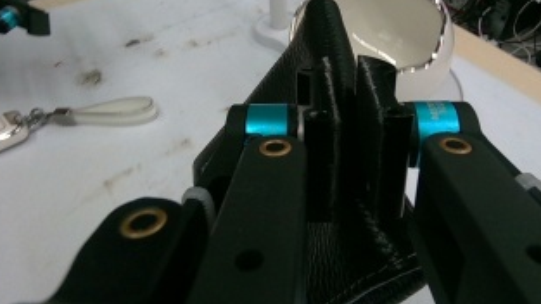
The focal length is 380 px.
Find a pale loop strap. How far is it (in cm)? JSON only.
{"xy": [128, 111], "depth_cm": 34.3}
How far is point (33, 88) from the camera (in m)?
0.38
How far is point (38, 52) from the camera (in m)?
0.42
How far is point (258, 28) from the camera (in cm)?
43.4
